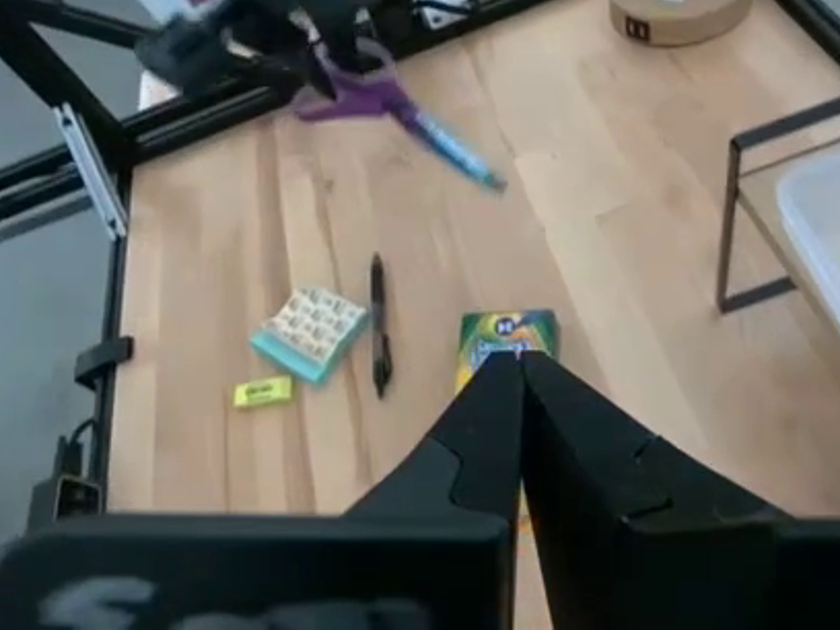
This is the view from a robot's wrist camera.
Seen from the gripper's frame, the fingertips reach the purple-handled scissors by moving 60 millimetres left, 7 millimetres up and 334 millimetres forward.
